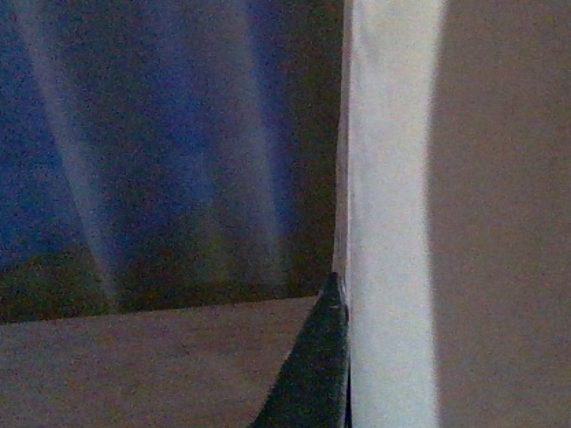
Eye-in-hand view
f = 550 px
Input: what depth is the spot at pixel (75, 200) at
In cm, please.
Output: I'd say 45.9 cm.
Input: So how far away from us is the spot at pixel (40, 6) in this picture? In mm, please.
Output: Somewhere near 385 mm.
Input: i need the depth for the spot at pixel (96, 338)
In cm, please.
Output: It's about 38.7 cm away.
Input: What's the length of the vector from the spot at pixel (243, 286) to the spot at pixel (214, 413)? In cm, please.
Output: Around 17.8 cm.
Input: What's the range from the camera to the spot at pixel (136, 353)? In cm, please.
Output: Approximately 36.6 cm.
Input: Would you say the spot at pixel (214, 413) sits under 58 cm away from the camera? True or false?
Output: True
